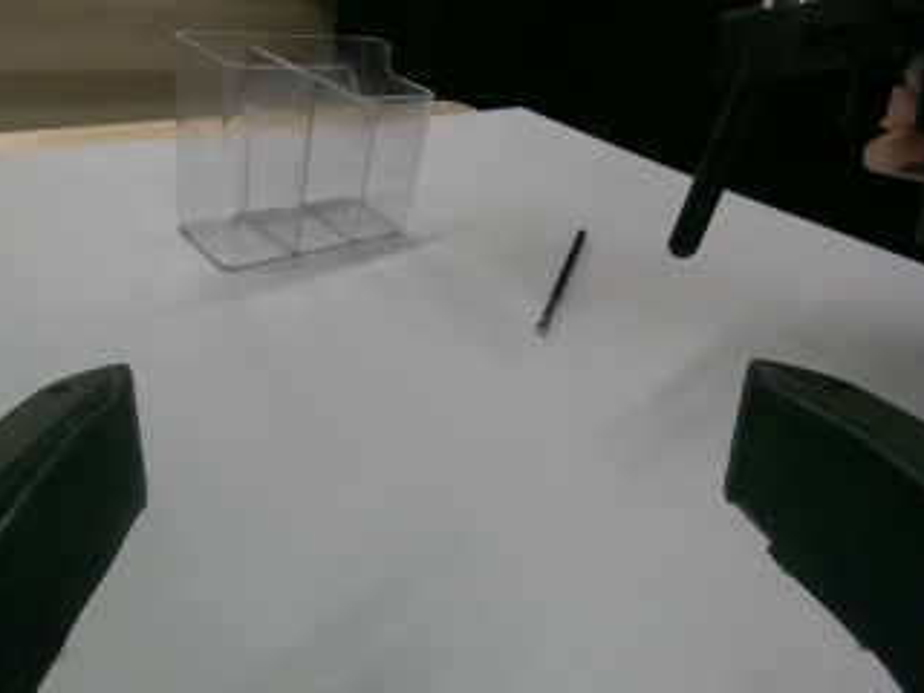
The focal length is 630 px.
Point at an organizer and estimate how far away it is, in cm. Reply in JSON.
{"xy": [301, 122], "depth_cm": 29.6}
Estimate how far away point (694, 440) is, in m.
0.27
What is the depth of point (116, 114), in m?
1.53
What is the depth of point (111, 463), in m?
0.08
